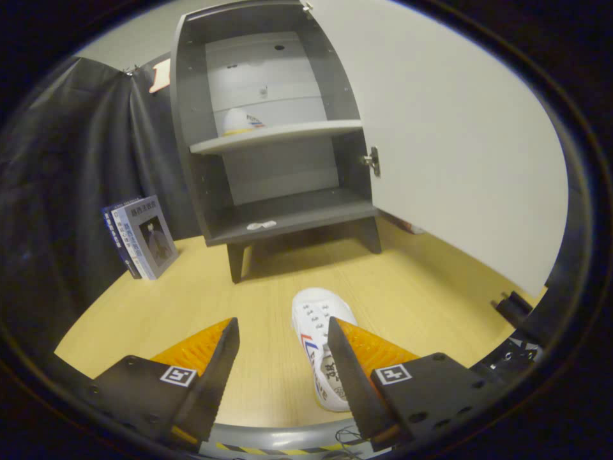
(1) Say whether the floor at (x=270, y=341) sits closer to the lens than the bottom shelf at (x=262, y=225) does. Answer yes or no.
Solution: yes
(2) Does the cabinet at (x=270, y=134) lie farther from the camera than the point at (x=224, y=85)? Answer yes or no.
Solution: no
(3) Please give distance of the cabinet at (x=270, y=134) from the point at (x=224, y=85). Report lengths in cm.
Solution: 40 centimetres
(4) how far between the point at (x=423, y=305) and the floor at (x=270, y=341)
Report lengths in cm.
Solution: 25 centimetres
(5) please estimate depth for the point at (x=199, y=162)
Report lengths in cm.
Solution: 35 centimetres
